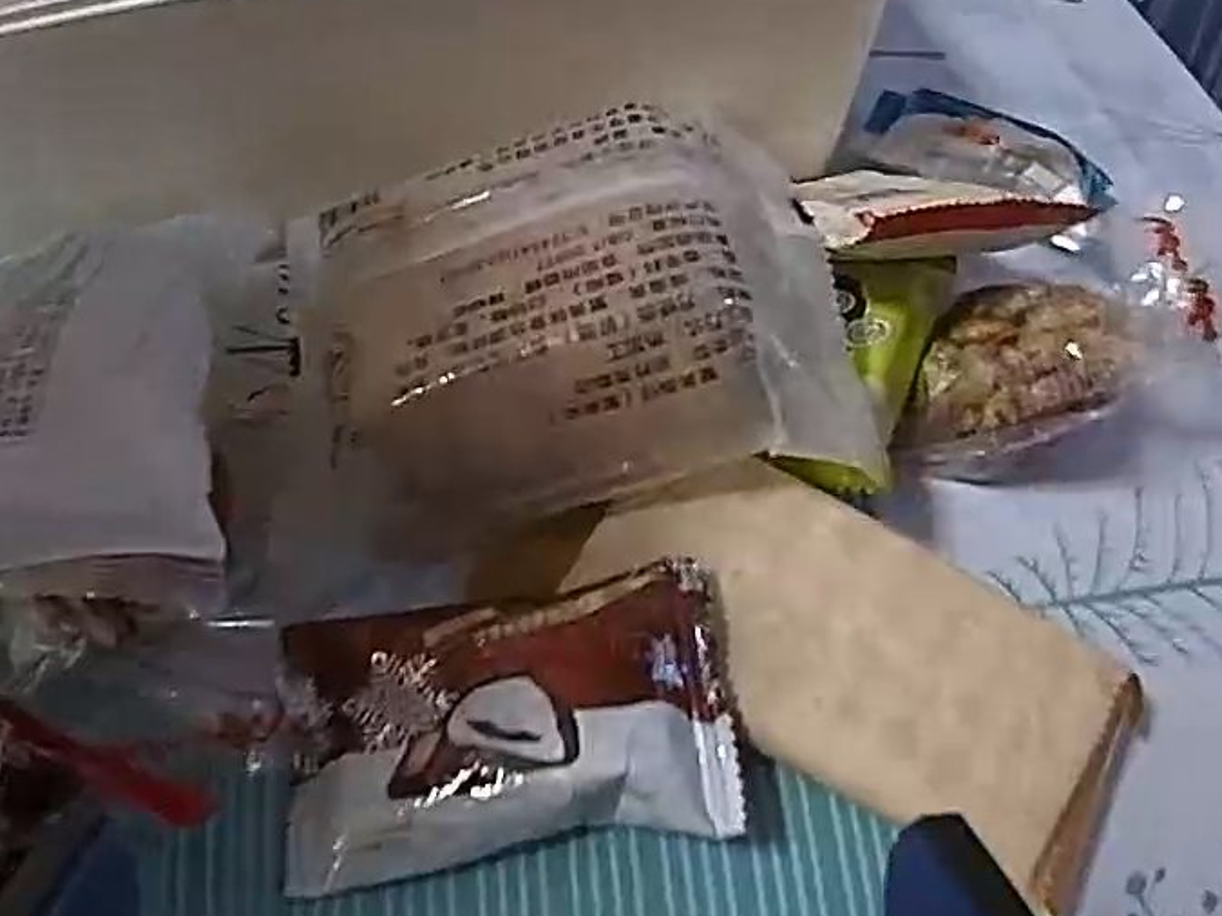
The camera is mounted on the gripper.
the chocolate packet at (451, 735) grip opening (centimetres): 4
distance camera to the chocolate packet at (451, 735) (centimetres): 19
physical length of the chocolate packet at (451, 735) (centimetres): 8
